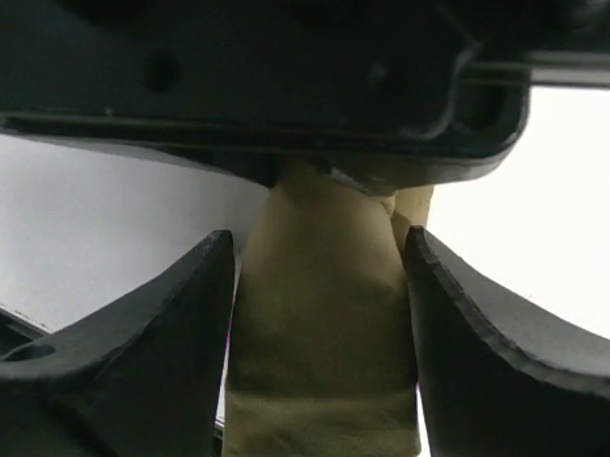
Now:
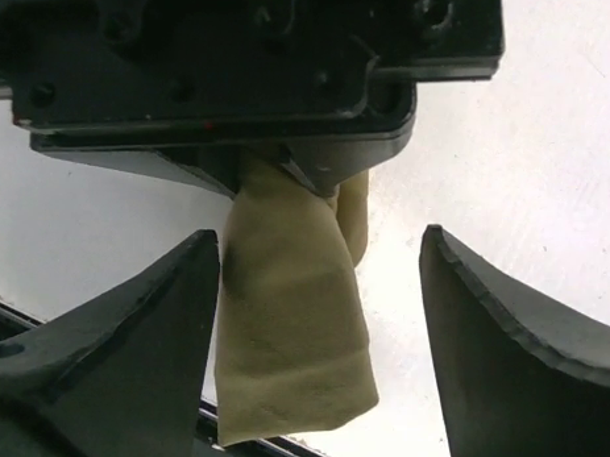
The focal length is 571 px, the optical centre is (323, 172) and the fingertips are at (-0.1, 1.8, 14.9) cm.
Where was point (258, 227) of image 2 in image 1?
[293, 232]
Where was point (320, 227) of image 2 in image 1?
[368, 234]
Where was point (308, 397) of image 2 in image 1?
[333, 434]
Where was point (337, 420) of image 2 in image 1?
out of view
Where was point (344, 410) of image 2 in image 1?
[373, 456]
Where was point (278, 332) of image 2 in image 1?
[306, 352]
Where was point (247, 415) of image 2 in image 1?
[258, 441]
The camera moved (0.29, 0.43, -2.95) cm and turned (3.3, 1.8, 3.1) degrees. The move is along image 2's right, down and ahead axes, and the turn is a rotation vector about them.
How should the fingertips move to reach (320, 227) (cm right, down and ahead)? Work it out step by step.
Match in image 1: (368, 234)
Lens distortion: small
Without the rotation = (368, 234) rotated by (-3.3, -1.8, -3.1) degrees = (354, 265)
Parallax in y = 265 - 227 = 38 px
Pixels from centre = 265 - 172 = 93 px
Depth = (focal length * move down - pixels from centre * move ahead) / parallax = (571 * 0.43 - 93 * (-2.95)) / 38 = (245.53 - (-274.35)) / 38 = 519.88 / 38 = 13.7 cm
Right of the camera = (x - centre x) * depth / focal length = (320 - 323) * 13.7 / 571 = -0.1 cm
Down from the camera = (y - centre y) * depth / focal length = (227 - 172) * 13.7 / 571 = 1.3 cm
From the fingertips = (right, down, depth) - fingertips = (-0.1, 1.3, 13.7) - (-0.1, 1.8, 14.9) = (0.0, -0.5, -1.2) cm
Between the fingers? maybe
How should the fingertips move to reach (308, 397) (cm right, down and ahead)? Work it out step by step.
Match in image 1: (333, 434)
Lens distortion: small
Without the rotation = (333, 434) rotated by (-3.3, -1.8, -3.1) degrees = (331, 474)
Parallax in y = 474 - 397 = 77 px
Pixels from centre = 474 - 172 = 302 px
Depth = (focal length * move down - pixels from centre * move ahead) / parallax = (571 * 0.43 - 302 * (-2.95)) / 77 = (245.53 - (-890.9)) / 77 = 1136.43 / 77 = 14.8 cm
Right of the camera = (x - centre x) * depth / focal length = (308 - 323) * 14.8 / 571 = -0.4 cm
Down from the camera = (y - centre y) * depth / focal length = (397 - 172) * 14.8 / 571 = 5.8 cm
From the fingertips = (right, down, depth) - fingertips = (-0.4, 5.8, 14.8) - (-0.1, 1.8, 14.9) = (-0.3, 4.0, -0.1) cm
Between the fingers? no
